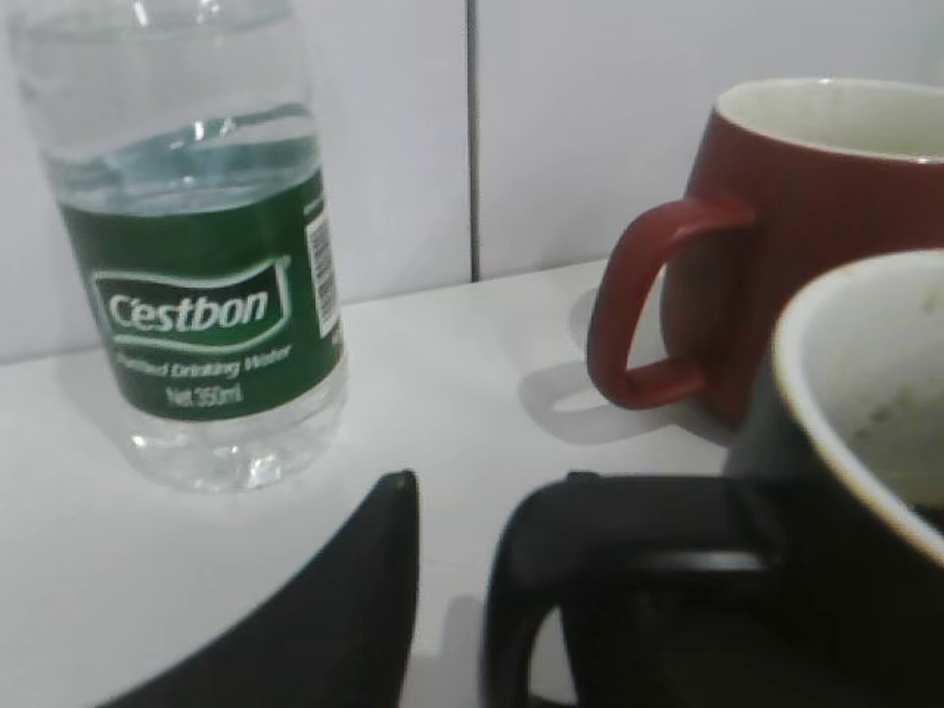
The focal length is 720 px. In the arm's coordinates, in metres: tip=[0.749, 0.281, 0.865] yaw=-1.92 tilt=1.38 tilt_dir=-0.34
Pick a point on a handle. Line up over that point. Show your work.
Handle: at (516, 590)
Where the gripper would land: (489, 695)
Gap right in the image ≈ 0.004 m
Gap up in the image ≈ -0.028 m, after correcting for the viewing angle (in raw pixels, the point is above the landing spot)
Image right, in the arm's axes = (cos(yaw), sin(yaw)) = (cos(-1.92), sin(-1.92)) = (-0.342, -0.940)
Image up, in the arm's axes = (-sin(yaw), cos(yaw)) = (0.940, -0.342)
Move = gap right × image right + gap up × image up = 0.004 × (-0.342, -0.940) + (-0.028) × (0.940, -0.342) = (-0.028, 0.006) m
Goal = tip + move = (0.749, 0.281) + (-0.028, 0.006) = (0.721, 0.287) m
Length of the move = √((-0.028)² + 0.006²) = 0.029 m
Already lined up (within 0.02 m)? 0.029 ≥ 0.02, so no
